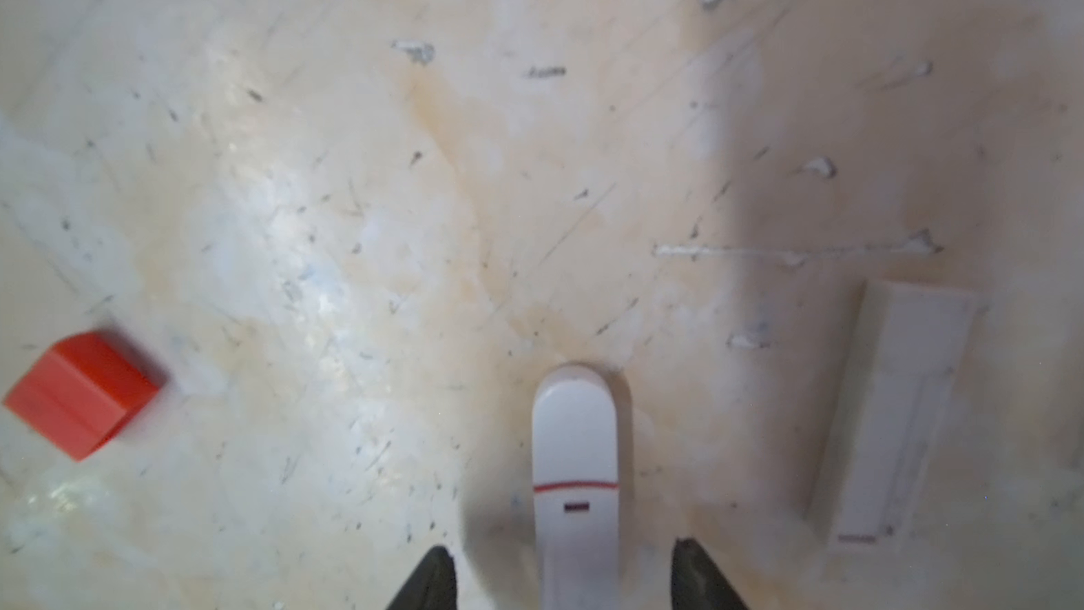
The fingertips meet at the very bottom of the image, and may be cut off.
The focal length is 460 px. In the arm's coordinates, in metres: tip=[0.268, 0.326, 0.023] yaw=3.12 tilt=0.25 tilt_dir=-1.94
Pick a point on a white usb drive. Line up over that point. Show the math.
White usb drive: at (575, 435)
Where the gripper would land: (562, 551)
Offset right in the image ≈ 0.002 m
Offset up in the image ≈ 0.025 m
Image right, in the arm's axes = (cos(yaw), sin(yaw)) = (cos(3.12), sin(3.12)) = (-1.000, 0.022)
Image up, in the arm's axes = (-sin(yaw), cos(yaw)) = (-0.022, -1.000)
Move = offset right × image right + offset up × image up = 0.002 × (-1.000, 0.022) + 0.025 × (-0.022, -1.000) = (-0.003, -0.025) m
Target = tip + move = (0.268, 0.326) + (-0.003, -0.025) = (0.265, 0.301) m
Length of the move = √((-0.003)² + (-0.025)²) = 0.025 m
Already lined up (within 0.02 m)? 0.025 ≥ 0.02, so no
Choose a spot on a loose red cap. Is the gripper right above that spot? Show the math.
Loose red cap: at (84, 393)
Where the gripper would land: (562, 551)
Offset right in the image ≈ -0.088 m
Offset up in the image ≈ 0.037 m
Image right, in the arm's axes = (cos(yaw), sin(yaw)) = (cos(3.12), sin(3.12)) = (-1.000, 0.022)
Image up, in the arm's axes = (-sin(yaw), cos(yaw)) = (-0.022, -1.000)
Move = offset right × image right + offset up × image up = -0.088 × (-1.000, 0.022) + 0.037 × (-0.022, -1.000) = (0.087, -0.039) m
Target = tip + move = (0.268, 0.326) + (0.087, -0.039) = (0.355, 0.287) m
Length of the move = √(0.087² + (-0.039)²) = 0.095 m
Lined up (within 0.02 m)? 0.095 ≥ 0.02, so no
